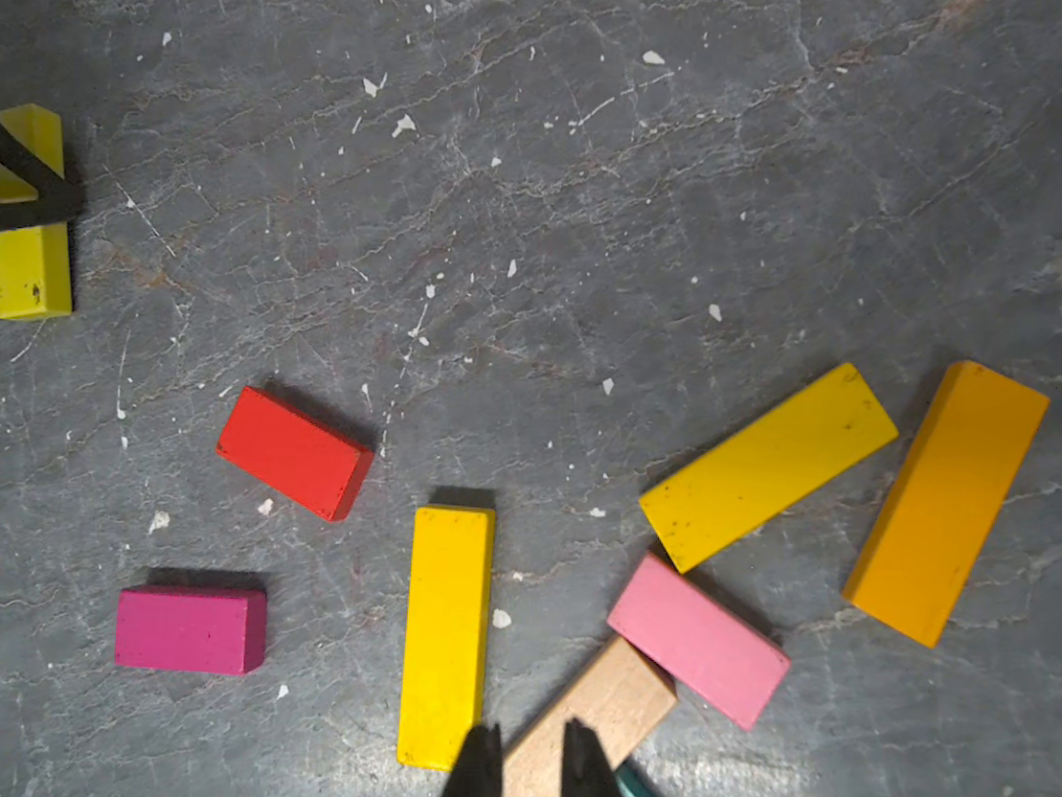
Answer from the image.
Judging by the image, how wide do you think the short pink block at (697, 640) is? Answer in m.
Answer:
0.03
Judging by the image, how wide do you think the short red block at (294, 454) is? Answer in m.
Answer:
0.03
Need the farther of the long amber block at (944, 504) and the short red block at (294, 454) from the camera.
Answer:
short red block
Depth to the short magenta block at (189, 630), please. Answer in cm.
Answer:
26
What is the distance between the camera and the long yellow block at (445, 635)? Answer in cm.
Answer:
25
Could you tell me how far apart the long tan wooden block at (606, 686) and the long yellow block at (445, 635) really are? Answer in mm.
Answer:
64
